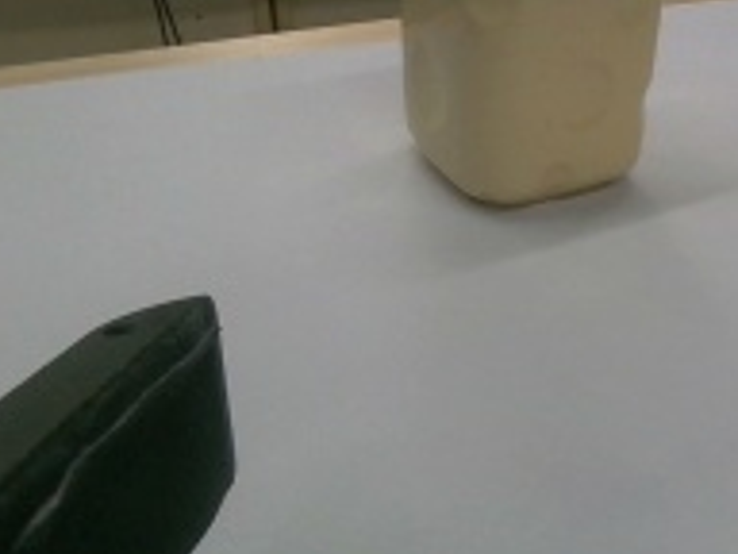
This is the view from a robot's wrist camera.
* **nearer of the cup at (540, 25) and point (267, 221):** the cup at (540, 25)
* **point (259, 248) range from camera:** 309 millimetres
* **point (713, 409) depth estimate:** 224 millimetres
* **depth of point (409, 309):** 273 millimetres
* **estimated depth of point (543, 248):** 298 millimetres
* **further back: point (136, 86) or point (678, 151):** point (136, 86)
